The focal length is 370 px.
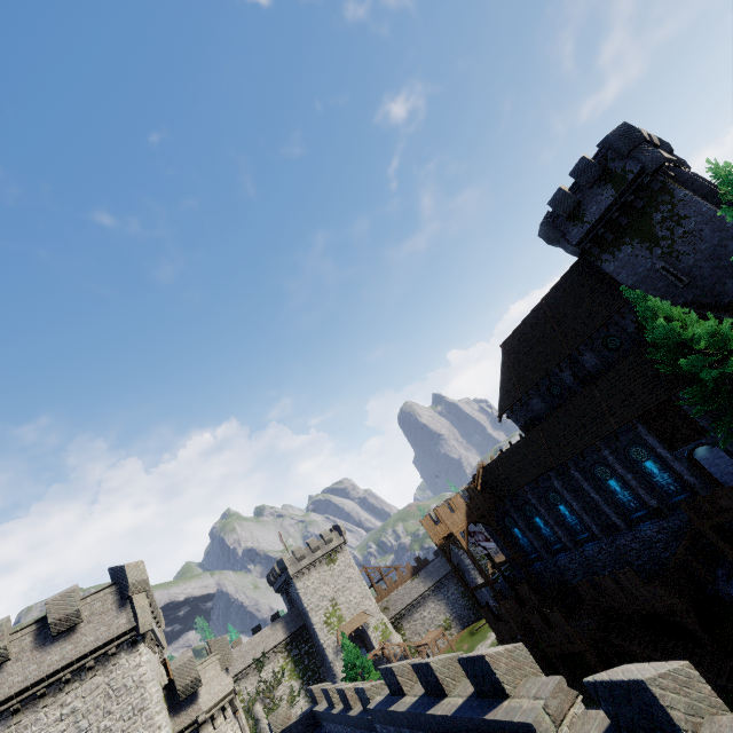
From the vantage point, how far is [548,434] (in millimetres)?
30094

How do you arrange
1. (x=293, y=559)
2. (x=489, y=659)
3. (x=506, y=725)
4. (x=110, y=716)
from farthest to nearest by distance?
(x=293, y=559) → (x=110, y=716) → (x=489, y=659) → (x=506, y=725)

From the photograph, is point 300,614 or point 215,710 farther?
point 300,614

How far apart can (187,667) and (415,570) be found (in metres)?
45.2

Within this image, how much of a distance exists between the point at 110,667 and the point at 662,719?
25.7 metres

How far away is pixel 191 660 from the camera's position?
2388cm

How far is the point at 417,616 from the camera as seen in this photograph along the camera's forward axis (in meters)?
57.9

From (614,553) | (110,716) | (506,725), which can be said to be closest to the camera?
(506,725)

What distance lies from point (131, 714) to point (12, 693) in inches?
222

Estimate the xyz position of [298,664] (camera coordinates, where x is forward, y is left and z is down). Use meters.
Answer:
(50.38, 9.37, 41.01)

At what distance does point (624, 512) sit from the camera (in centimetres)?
2592

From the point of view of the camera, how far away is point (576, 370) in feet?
95.7

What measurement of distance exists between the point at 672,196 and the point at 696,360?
11568 millimetres

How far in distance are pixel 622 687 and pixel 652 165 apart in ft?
89.1

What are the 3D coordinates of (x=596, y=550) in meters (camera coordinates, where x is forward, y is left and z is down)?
(27.64, -17.32, 13.86)

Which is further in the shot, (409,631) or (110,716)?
(409,631)

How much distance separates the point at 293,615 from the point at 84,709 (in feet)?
130

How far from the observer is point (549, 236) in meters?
27.6

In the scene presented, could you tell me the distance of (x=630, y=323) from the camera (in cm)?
2541

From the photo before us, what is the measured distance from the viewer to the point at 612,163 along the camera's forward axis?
23.8m

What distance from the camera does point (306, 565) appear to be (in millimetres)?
55312

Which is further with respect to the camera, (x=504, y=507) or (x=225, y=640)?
(x=504, y=507)

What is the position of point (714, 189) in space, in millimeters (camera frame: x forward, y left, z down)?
(21656, -20540, -10456)
